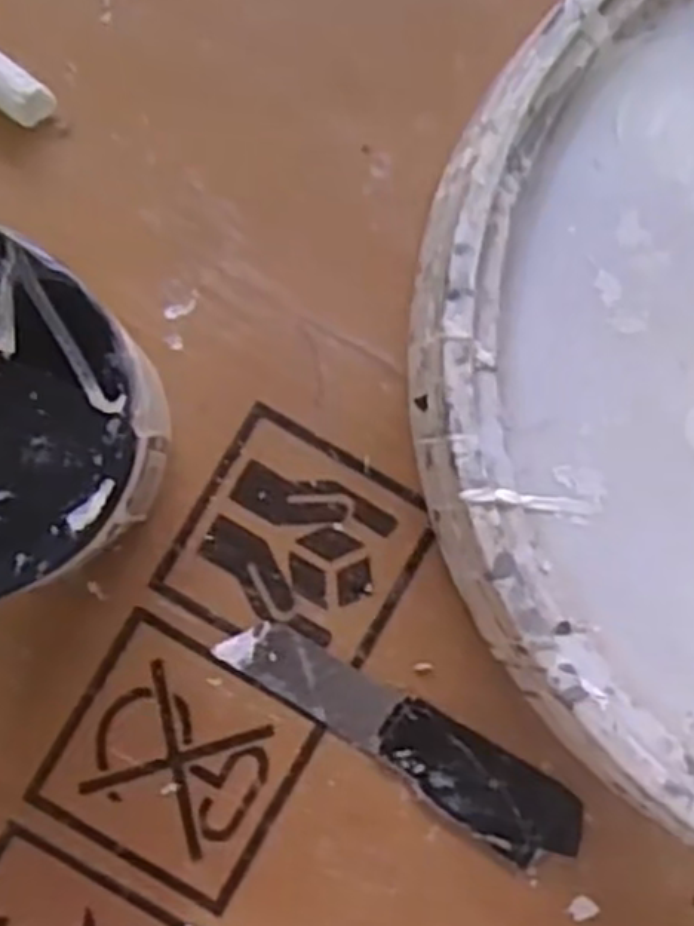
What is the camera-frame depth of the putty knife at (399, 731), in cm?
28.6
